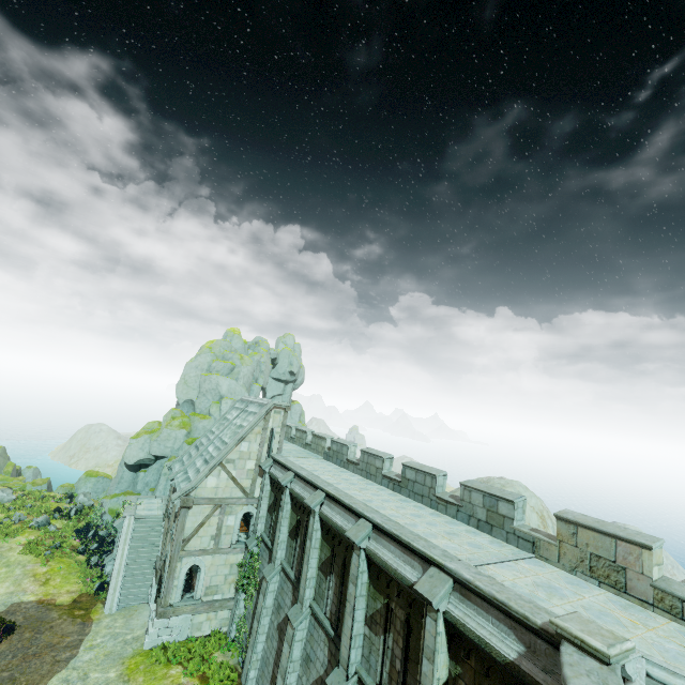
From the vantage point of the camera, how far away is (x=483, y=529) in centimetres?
1216

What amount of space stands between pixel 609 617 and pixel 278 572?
14.4 meters

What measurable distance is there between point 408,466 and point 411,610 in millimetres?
6693

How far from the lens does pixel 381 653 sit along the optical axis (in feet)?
34.2

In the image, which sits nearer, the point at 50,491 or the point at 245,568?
the point at 245,568

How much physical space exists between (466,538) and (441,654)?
3507 mm

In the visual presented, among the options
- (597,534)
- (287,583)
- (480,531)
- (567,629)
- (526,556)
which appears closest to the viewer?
(567,629)

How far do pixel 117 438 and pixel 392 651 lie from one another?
8611 centimetres

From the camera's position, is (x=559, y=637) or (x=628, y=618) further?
(x=628, y=618)

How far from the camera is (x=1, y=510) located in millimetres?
29000

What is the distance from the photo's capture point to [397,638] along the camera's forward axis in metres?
9.95

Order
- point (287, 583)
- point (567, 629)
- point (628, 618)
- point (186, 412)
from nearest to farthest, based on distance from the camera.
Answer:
point (567, 629)
point (628, 618)
point (287, 583)
point (186, 412)

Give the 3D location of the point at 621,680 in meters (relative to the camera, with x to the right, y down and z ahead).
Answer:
(4.38, 5.30, 5.38)

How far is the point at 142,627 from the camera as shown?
19.5 meters

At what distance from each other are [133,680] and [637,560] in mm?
21455

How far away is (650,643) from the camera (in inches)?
265

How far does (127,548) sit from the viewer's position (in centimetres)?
2344

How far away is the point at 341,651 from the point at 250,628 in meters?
9.91

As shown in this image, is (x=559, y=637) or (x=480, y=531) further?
(x=480, y=531)

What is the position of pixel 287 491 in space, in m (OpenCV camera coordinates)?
(-2.90, 7.85, 18.00)

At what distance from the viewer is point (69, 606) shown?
2050 centimetres

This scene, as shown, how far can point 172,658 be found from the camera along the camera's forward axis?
56.4 feet

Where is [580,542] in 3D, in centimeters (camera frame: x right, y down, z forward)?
(665, 557, 956)
